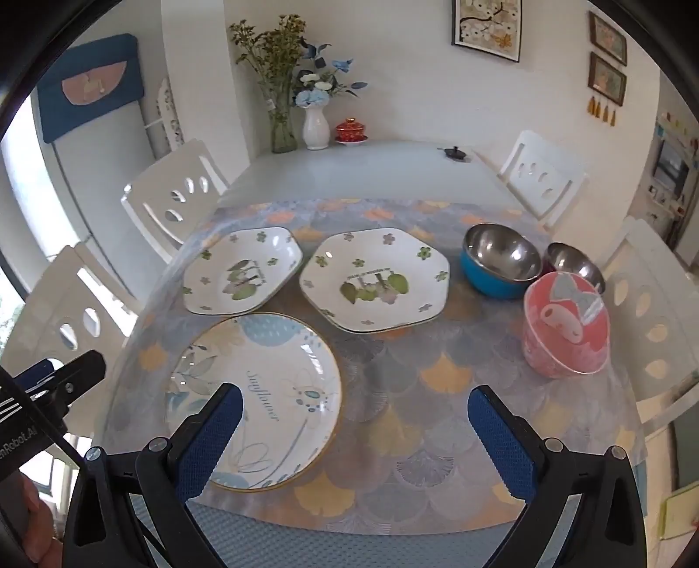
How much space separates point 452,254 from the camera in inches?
16.00

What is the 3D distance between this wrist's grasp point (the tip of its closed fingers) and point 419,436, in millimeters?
155

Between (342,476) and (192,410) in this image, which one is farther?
(192,410)

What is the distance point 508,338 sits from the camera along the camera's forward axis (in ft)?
0.995

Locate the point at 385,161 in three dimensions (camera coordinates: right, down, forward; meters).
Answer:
(0.097, -0.430, 0.695)

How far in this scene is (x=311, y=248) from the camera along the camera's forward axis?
0.429 m

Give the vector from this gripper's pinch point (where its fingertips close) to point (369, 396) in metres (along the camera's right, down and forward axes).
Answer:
(0.017, 0.053, 0.140)

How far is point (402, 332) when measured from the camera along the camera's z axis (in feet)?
1.044

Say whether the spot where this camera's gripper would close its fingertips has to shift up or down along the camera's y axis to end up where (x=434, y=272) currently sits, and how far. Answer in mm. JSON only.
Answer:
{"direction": "up", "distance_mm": 87}

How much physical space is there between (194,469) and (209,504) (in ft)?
0.716

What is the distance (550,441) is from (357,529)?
0.675ft

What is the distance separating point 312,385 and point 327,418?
44 millimetres

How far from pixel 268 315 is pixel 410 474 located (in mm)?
233

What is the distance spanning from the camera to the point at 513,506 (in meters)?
0.176

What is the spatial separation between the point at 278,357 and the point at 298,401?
0.060m

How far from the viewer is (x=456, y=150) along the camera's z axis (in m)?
0.737

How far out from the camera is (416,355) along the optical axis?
297 millimetres

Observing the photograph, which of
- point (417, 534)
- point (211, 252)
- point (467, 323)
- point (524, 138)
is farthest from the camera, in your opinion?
point (524, 138)

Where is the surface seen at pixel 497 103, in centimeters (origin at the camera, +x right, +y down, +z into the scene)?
(54.7, -77.3, 67.0)

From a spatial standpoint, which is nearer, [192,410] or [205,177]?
[192,410]

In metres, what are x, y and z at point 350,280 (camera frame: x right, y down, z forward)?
(-0.002, -0.041, 0.374)

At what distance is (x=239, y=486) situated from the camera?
0.189 meters

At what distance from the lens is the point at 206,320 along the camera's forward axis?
342mm

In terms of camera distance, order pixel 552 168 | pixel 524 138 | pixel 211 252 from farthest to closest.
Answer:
pixel 524 138, pixel 552 168, pixel 211 252

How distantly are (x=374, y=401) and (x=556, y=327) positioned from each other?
0.893ft

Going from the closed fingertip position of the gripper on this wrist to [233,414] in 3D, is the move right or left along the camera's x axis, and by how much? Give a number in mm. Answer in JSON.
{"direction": "left", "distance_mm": 47}

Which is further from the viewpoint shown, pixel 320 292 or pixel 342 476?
pixel 320 292
